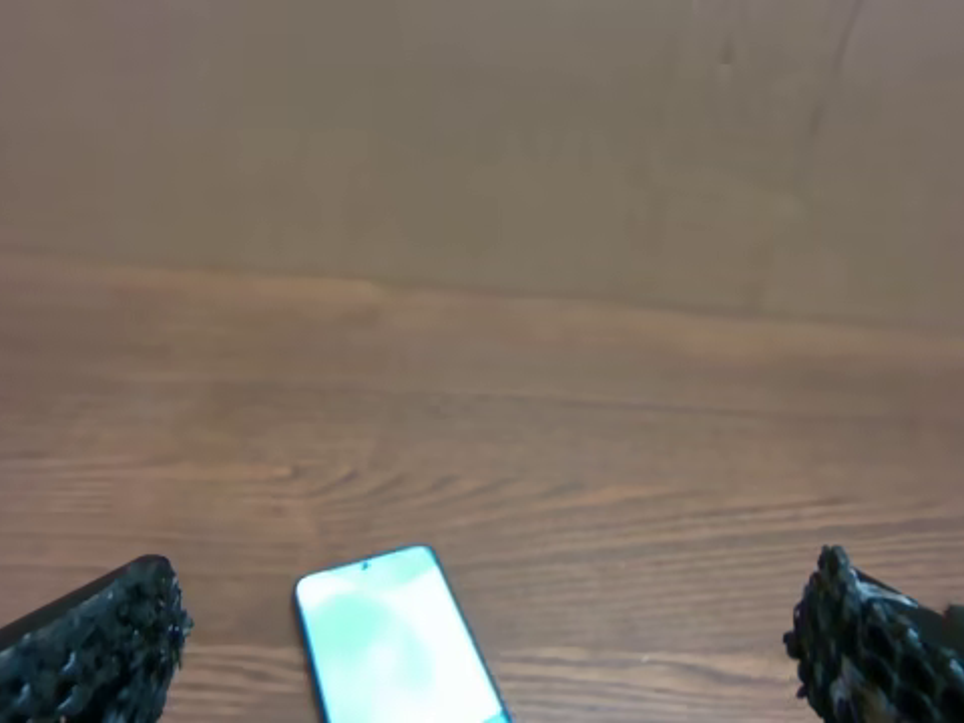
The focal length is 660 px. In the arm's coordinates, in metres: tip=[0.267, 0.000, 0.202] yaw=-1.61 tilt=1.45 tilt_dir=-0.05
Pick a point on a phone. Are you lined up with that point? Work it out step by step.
Phone: pixel (400, 669)
Going straight down, the gripper lands: below the image
Offset right in the image ≈ -0.019 m
Offset up in the image ≈ 0.111 m
Image right, in the arm's axes = (cos(yaw), sin(yaw)) = (cos(-1.61), sin(-1.61)) = (-0.039, -0.999)
Image up, in the arm's axes = (-sin(yaw), cos(yaw)) = (0.999, -0.039)
Move = offset right × image right + offset up × image up = -0.019 × (-0.039, -0.999) + 0.111 × (0.999, -0.039) = (0.112, 0.015) m
Target = tip + move = (0.267, 0.000) + (0.112, 0.015) = (0.379, 0.015) m
Length of the move = √(0.112² + 0.015²) = 0.113 m
Lined up (within 0.02 m)? 0.113 ≥ 0.02, so no
